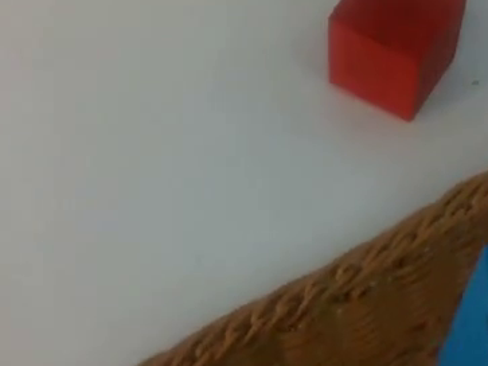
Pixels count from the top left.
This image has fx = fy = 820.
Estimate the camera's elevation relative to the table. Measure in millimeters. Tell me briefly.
The camera is 344mm above the table.
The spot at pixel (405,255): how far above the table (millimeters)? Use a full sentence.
Measured up from the table, the spot at pixel (405,255) is at 62mm.
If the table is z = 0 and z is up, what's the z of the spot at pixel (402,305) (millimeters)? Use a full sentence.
Measured up from the table, the spot at pixel (402,305) is at 36mm.
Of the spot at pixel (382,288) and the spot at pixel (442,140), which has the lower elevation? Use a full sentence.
Of the spot at pixel (382,288) and the spot at pixel (442,140), the spot at pixel (442,140) is lower.
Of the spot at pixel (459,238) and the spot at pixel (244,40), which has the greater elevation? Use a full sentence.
Of the spot at pixel (459,238) and the spot at pixel (244,40), the spot at pixel (459,238) is higher.
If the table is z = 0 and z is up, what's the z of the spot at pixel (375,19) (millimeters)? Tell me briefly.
The spot at pixel (375,19) is 50mm above the table.
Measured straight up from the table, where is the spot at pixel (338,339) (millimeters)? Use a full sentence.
Relative to the table, the height of the spot at pixel (338,339) is 38mm.
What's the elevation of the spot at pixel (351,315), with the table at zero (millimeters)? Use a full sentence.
Relative to the table, the height of the spot at pixel (351,315) is 47mm.
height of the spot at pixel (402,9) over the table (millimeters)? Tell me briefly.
The spot at pixel (402,9) is 50mm above the table.
